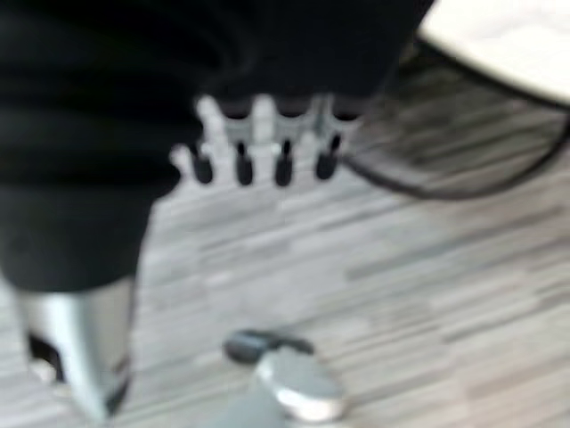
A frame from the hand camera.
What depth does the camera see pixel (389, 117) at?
0.655 m
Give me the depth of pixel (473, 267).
0.590 m
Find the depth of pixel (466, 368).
0.559 m
